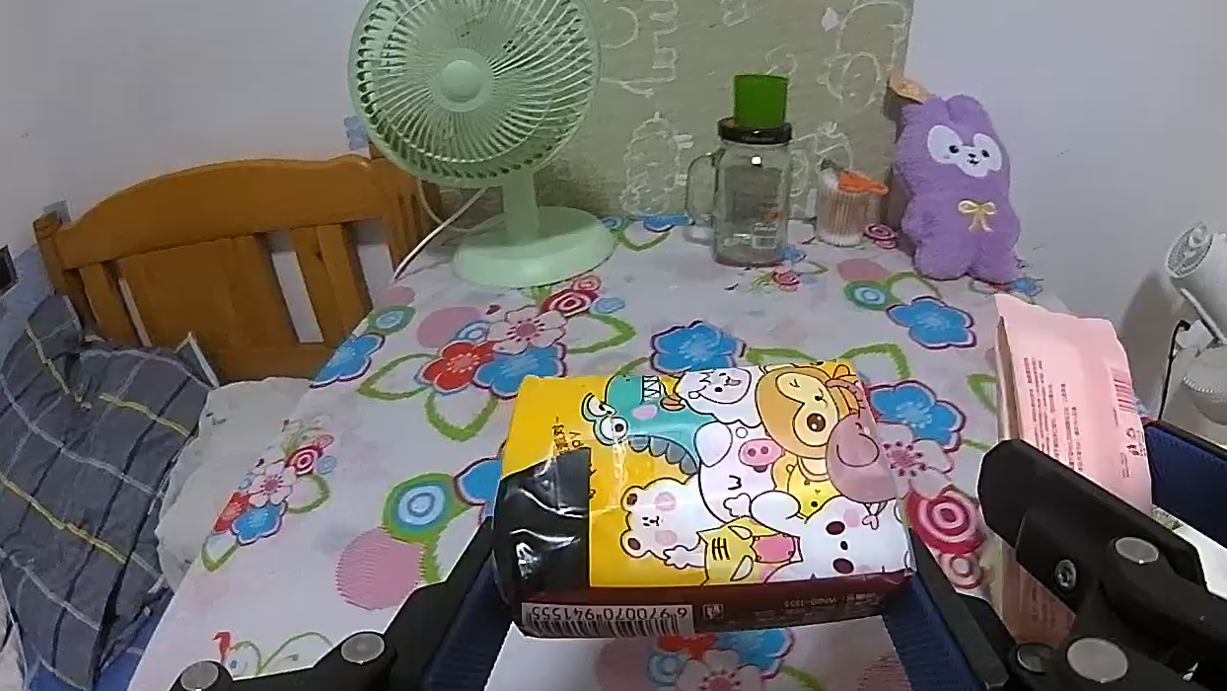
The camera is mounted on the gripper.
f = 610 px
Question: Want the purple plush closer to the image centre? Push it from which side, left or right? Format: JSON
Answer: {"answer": "right"}

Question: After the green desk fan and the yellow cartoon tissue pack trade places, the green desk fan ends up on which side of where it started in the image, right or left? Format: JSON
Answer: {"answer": "right"}

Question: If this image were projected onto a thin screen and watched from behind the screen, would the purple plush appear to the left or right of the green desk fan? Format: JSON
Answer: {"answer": "left"}

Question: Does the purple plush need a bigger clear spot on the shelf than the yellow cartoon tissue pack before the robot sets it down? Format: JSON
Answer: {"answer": "yes"}

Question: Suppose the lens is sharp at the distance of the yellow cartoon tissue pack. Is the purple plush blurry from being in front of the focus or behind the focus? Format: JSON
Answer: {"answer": "behind the focus"}

